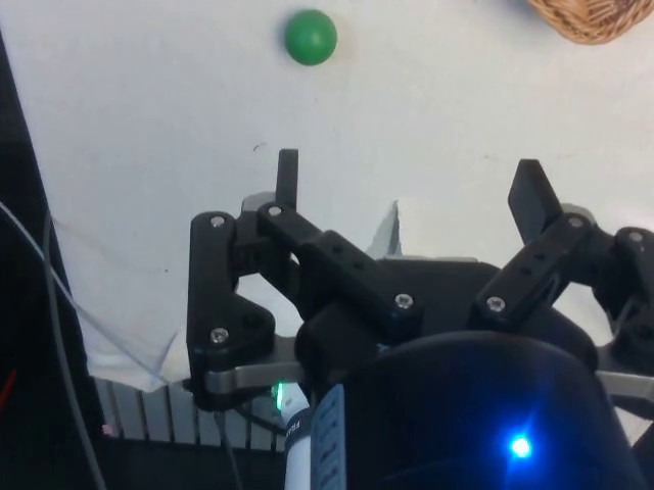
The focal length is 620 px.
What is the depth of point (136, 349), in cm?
83.4
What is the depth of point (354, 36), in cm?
53.4
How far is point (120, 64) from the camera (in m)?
0.562
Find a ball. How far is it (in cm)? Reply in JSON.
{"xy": [310, 37], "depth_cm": 49.6}
